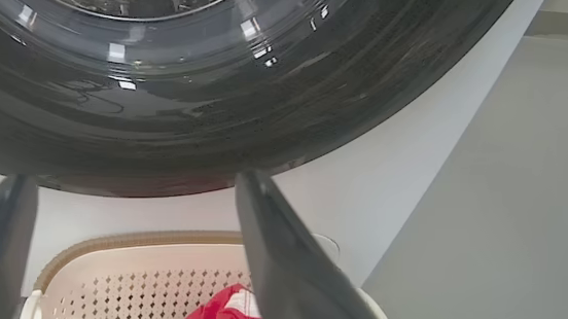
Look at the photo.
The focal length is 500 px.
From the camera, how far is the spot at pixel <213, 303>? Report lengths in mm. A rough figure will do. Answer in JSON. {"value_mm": 512}
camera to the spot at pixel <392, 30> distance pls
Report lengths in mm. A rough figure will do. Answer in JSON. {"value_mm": 402}
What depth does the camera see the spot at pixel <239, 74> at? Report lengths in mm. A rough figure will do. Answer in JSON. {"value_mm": 404}
